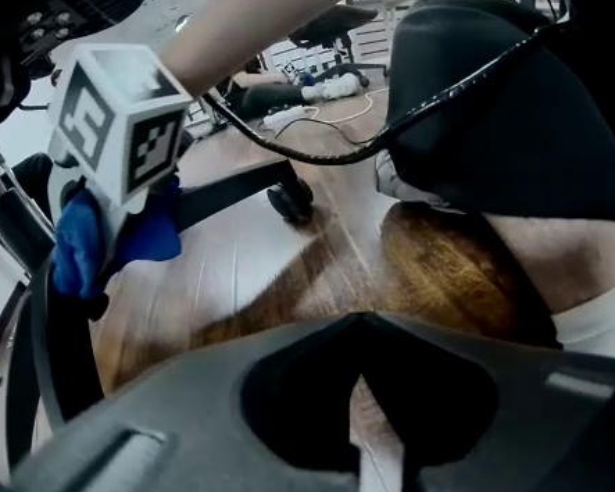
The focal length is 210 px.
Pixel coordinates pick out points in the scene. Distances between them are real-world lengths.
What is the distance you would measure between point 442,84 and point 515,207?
0.116m

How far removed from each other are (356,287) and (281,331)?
14.5 centimetres

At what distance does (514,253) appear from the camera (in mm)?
106

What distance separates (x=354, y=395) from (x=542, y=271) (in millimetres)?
167

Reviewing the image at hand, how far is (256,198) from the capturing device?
1.398ft

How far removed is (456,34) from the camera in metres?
0.083

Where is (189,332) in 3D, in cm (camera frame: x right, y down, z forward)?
(-15.4, 11.2, 26.2)

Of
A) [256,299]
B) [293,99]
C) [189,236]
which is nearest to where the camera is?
[256,299]

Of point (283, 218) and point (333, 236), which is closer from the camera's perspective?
point (333, 236)

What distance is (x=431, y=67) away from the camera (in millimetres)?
116

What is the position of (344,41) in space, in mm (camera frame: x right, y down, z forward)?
(157, -1268, 925)

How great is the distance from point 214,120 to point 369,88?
3.643 ft

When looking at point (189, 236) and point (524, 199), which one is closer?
point (524, 199)

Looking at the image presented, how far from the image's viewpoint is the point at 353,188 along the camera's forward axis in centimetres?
33.1

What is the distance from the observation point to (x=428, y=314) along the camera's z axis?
0.544ft

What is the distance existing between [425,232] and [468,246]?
0.175ft

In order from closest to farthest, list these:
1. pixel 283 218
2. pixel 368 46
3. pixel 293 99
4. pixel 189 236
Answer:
1. pixel 283 218
2. pixel 189 236
3. pixel 293 99
4. pixel 368 46

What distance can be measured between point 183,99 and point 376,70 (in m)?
1.404

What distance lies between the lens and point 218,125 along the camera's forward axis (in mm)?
1354

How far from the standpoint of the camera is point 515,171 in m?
0.086

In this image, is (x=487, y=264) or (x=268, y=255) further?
(x=268, y=255)

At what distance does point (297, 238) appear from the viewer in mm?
301

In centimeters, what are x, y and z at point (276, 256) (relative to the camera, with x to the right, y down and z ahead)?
(-4.2, 1.4, 29.3)
